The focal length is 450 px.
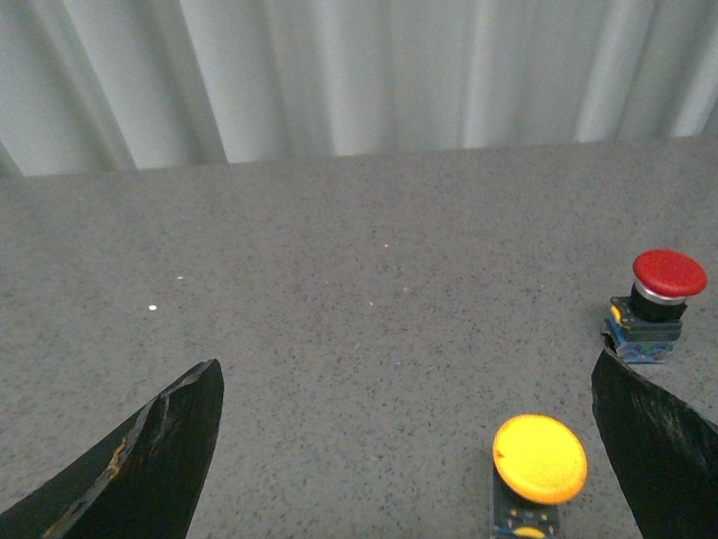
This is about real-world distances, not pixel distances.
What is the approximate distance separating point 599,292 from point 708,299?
0.078 metres

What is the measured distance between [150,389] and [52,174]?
0.459m

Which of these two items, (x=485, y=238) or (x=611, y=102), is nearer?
(x=485, y=238)

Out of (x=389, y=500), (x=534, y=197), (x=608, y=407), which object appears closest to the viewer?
(x=608, y=407)

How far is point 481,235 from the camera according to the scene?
1.418ft

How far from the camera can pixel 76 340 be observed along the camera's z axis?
37.2 centimetres

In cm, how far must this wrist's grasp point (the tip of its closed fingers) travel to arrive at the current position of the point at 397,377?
22.2

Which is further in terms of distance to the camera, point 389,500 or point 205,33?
point 205,33

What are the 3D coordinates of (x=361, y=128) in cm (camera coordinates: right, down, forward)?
(0.4, -18.4, 56.0)

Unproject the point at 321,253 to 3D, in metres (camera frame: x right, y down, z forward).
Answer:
(-0.036, -0.022, 0.432)

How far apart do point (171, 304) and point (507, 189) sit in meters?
0.365

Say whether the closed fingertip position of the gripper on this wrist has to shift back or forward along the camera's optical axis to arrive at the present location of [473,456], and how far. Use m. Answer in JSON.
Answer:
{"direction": "forward", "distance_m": 0.168}

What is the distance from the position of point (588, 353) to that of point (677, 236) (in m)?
0.179

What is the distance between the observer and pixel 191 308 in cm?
39.0

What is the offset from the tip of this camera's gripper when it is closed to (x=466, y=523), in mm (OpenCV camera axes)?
(50, 113, 140)

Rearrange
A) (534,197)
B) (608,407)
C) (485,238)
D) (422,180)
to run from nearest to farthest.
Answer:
(608,407) < (485,238) < (534,197) < (422,180)

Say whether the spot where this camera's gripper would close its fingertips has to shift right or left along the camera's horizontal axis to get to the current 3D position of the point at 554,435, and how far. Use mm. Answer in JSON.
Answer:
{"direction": "right", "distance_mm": 78}

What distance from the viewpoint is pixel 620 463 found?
89 mm

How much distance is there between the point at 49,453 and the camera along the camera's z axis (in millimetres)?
296

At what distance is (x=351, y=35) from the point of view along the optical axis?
0.490m

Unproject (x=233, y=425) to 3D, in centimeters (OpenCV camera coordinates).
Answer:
(-8.4, 10.0, 29.9)

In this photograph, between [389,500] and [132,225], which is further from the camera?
[132,225]

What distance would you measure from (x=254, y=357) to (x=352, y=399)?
0.284 feet

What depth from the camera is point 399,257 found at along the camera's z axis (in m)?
0.418

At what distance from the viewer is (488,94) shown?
0.519m

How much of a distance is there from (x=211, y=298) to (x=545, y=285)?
0.945 feet

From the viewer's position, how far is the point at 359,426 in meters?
0.292
